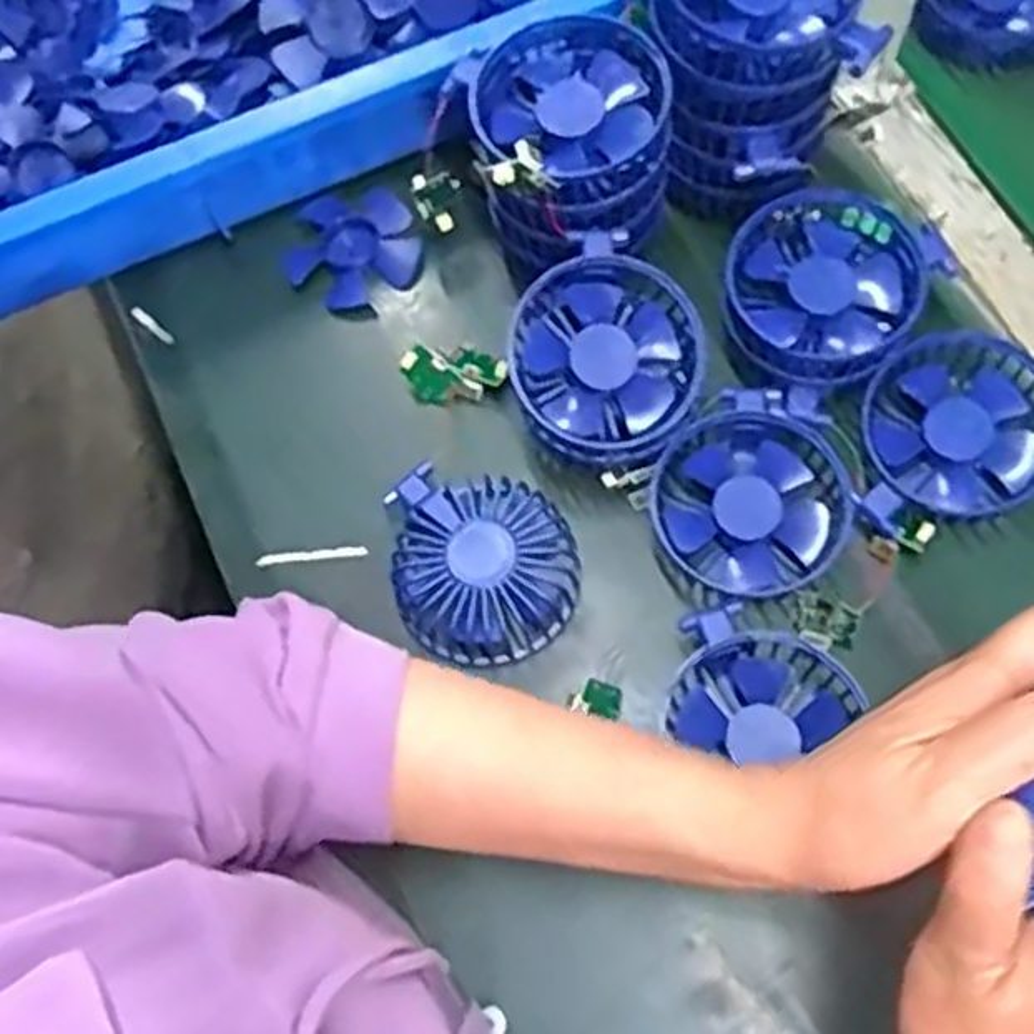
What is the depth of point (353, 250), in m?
0.572
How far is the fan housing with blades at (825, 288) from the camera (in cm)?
52.1
